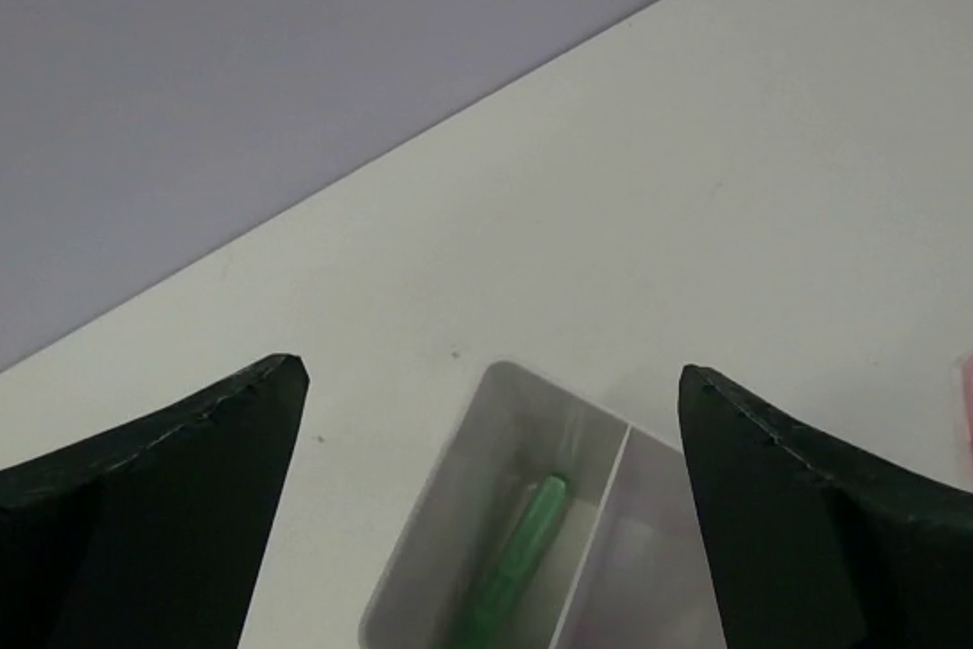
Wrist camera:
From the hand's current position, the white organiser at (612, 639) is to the right.
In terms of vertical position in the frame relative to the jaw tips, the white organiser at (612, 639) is further down.
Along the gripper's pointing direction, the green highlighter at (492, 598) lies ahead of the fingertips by 1.0 centimetres.
